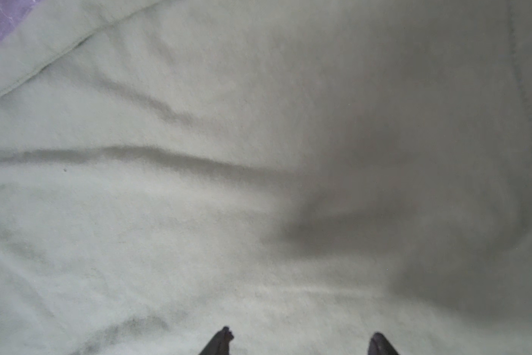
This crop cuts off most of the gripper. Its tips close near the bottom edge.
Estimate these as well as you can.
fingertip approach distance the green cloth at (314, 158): 4.7 cm.
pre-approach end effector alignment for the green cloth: Right by 0.7 cm; up by 5.0 cm.
